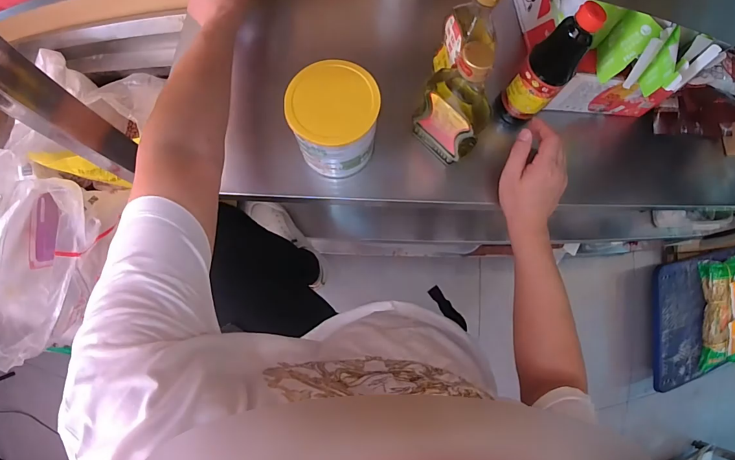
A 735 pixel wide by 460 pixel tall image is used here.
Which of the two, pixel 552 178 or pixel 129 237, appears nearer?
pixel 129 237

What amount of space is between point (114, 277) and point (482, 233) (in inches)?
35.13

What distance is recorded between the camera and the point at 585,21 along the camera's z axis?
1.039 feet

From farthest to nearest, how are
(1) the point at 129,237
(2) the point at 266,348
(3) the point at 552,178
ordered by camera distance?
1. (3) the point at 552,178
2. (2) the point at 266,348
3. (1) the point at 129,237

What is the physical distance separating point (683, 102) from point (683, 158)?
0.24 metres

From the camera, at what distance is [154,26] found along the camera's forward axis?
2.515 ft

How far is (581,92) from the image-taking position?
48.0cm

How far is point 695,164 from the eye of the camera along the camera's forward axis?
24.62 inches

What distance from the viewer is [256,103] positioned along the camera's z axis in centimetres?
63.7

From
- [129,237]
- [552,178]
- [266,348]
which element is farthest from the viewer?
[552,178]

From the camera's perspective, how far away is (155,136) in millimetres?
337

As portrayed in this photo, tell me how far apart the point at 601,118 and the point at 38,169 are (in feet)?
3.54

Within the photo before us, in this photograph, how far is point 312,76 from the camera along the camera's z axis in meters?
0.40

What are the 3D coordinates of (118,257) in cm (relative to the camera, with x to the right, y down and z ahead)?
(-19.0, 2.6, 26.3)

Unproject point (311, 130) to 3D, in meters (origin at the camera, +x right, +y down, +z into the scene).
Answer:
(-0.058, -0.103, 0.401)

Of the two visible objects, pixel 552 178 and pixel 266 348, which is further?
pixel 552 178

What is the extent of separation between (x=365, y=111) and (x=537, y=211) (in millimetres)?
247

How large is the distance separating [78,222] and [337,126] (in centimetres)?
46.9

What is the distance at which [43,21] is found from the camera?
0.69m

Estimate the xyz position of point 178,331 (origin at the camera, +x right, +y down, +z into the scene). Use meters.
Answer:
(-0.129, 0.073, 0.248)

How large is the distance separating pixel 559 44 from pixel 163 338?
0.47 meters

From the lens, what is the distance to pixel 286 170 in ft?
2.14
